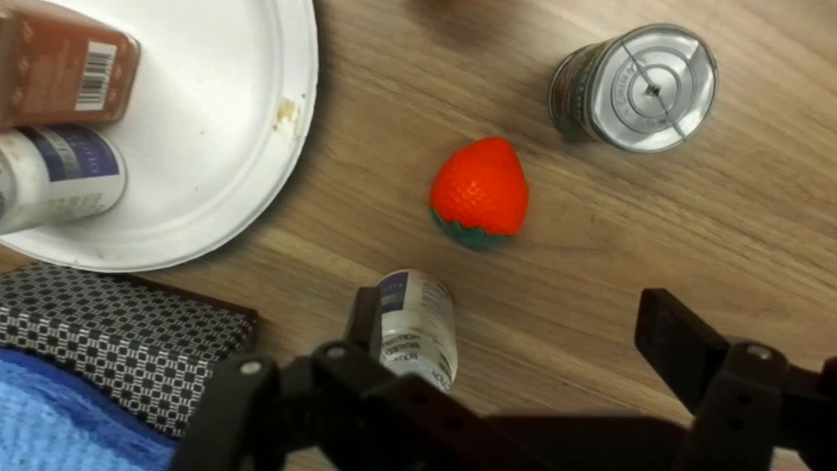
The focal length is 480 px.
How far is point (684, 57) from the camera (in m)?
0.167
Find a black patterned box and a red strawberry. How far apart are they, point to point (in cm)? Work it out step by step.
Black patterned box: at (123, 328), depth ≈ 21.5 cm
Red strawberry: at (481, 186), depth ≈ 20.7 cm
Offset across the image ≈ 17.1 cm
Depth offset = 21.5 − 20.7 = 0.8 cm
Distance = √(offset across the image² + depth offset²) = √(17.1² + 0.8²) = 17.1 cm
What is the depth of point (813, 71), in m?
0.228
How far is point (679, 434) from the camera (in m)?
0.090
